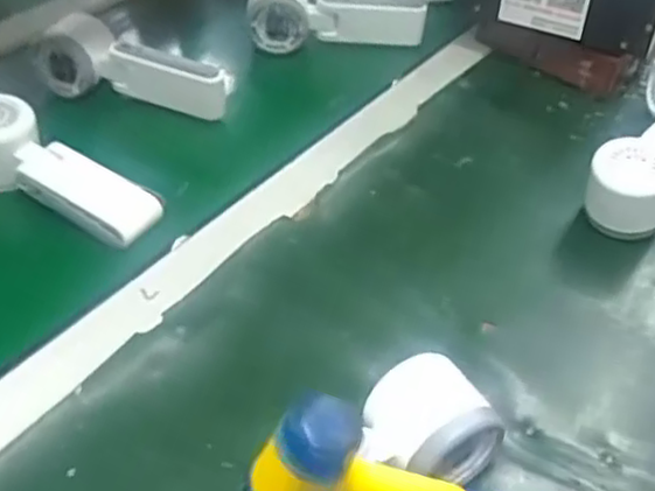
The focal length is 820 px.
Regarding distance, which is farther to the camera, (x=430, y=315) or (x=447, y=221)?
(x=447, y=221)

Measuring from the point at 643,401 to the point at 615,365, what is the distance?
0.028 metres

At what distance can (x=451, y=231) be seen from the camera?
23.08 inches

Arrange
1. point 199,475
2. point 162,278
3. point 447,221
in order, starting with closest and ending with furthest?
point 199,475, point 162,278, point 447,221

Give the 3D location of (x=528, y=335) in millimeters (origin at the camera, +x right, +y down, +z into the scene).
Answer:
(125, 56, 509)

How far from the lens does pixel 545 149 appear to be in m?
0.665

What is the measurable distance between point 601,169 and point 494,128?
0.131 metres

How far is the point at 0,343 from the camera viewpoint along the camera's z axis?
617 mm

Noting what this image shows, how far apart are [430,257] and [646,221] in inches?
6.23

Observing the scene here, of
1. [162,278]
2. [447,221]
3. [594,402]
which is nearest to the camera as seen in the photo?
[594,402]

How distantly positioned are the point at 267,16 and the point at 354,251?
0.280 metres

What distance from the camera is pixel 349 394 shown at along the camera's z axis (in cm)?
47.1

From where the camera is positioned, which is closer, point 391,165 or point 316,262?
point 316,262

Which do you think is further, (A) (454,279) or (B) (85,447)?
(A) (454,279)

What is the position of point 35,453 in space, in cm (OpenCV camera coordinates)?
(-15.1, 10.7, 42.9)

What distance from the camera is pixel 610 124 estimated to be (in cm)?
69.5

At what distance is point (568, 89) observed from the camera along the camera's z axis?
714mm

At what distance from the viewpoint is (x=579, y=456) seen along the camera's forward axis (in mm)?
450

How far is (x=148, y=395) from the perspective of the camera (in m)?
0.457

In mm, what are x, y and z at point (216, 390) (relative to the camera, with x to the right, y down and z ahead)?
(-62, 81, 464)

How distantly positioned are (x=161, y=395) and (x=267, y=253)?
0.401ft

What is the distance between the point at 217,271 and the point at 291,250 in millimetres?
52

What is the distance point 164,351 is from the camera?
1.563ft
